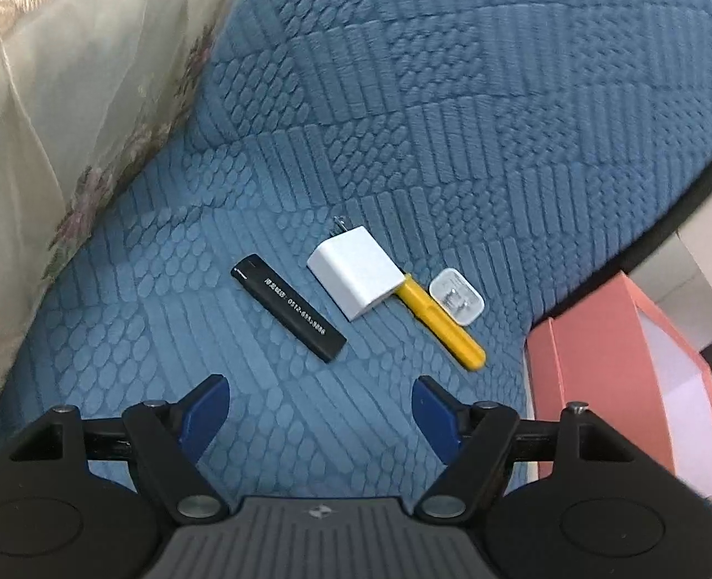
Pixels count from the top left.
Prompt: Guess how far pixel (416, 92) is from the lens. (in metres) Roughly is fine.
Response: 0.25 metres.

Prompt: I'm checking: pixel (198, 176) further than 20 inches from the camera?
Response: Nope.

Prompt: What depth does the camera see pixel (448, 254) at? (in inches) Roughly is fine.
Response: 13 inches.

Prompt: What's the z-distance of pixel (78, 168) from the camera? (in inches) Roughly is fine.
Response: 6 inches.

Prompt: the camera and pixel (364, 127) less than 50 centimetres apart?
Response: Yep.

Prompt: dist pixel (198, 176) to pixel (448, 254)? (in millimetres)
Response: 206 millimetres.

